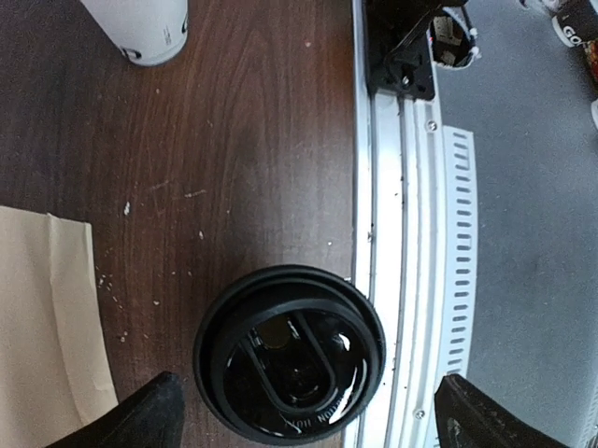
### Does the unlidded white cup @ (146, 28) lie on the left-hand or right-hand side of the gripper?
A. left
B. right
A

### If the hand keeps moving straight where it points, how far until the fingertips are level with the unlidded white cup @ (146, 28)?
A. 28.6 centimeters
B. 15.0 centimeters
B

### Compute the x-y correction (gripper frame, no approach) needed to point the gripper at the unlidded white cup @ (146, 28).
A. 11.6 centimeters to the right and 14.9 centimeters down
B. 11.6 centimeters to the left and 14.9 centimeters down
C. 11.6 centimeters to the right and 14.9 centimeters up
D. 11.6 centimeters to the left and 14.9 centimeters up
D

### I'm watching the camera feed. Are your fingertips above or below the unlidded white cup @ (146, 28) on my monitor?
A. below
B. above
A

